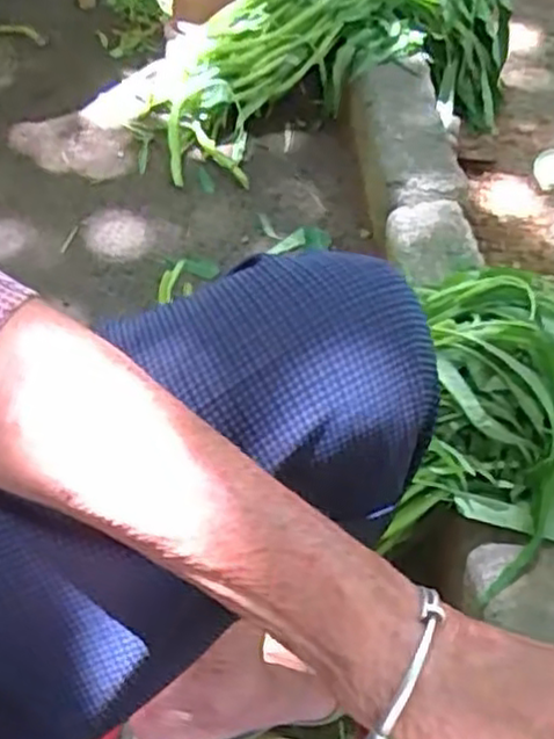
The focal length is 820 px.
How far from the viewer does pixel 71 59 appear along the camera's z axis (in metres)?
1.287

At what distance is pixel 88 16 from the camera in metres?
1.318

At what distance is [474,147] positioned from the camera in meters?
1.151

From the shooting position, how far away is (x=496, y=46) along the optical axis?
117.4 centimetres

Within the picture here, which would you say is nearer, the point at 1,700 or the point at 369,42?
the point at 1,700

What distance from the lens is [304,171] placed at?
3.692ft

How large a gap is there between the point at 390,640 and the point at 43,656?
0.161 meters

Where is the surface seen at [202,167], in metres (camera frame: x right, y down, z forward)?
(-0.101, -0.269, 1.139)

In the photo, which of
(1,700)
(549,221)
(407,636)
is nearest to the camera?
(407,636)

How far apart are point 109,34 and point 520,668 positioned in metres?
1.273

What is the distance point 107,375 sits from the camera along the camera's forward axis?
286 mm

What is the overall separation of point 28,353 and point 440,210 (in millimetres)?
689

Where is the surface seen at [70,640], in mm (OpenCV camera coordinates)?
(-85, 112, 327)

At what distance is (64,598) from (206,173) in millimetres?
887

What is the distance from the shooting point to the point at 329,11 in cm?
111.4

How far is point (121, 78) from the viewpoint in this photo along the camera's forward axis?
1261 millimetres

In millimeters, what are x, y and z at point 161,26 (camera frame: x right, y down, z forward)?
(-177, -522, 1313)

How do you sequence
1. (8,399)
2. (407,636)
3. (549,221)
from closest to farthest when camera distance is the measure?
(407,636), (8,399), (549,221)

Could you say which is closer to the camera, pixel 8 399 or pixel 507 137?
pixel 8 399

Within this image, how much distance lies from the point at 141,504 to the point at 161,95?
1.036 meters

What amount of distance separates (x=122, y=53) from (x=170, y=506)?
1.169m

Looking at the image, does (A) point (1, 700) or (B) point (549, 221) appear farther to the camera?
(B) point (549, 221)

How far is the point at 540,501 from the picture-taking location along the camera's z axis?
0.646m
